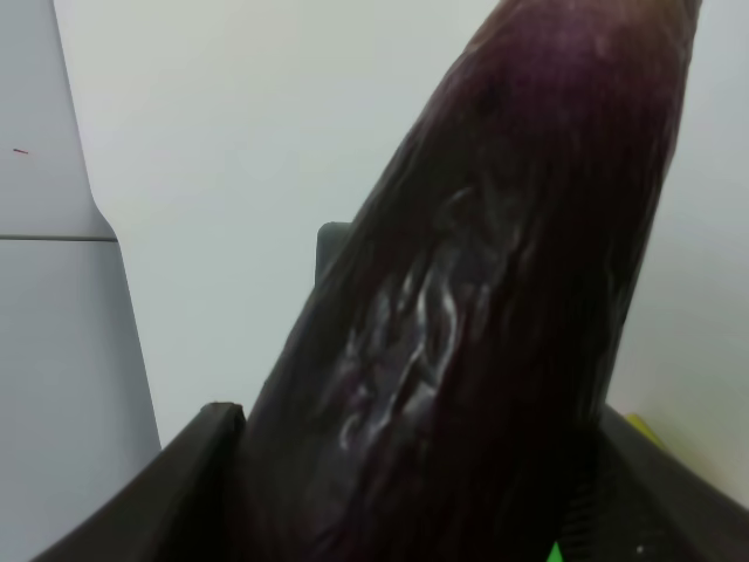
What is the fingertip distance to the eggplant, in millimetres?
42

